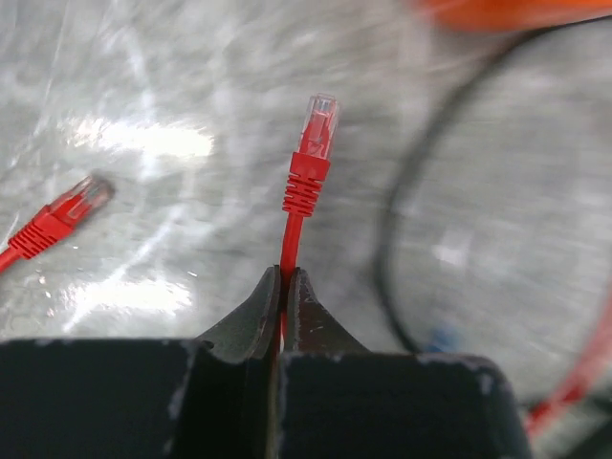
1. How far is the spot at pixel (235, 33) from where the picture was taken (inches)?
about 6.4 in
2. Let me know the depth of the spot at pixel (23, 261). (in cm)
about 16.7 cm
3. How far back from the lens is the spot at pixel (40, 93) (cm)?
about 15.5 cm
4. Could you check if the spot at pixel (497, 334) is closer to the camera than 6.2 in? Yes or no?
no
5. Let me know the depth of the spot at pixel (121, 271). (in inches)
about 6.9 in
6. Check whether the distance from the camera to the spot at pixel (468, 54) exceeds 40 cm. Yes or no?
no
